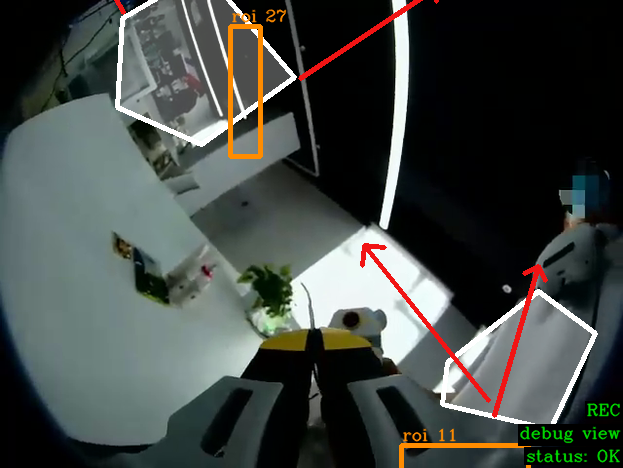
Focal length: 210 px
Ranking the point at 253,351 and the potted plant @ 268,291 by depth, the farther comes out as the potted plant @ 268,291.
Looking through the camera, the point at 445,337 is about 2.09m away.
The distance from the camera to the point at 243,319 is 0.95m.
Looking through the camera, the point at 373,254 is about 2.92m away.
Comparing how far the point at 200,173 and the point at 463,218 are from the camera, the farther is the point at 200,173.
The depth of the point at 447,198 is 2.14m.
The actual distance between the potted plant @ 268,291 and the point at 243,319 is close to 0.27m.
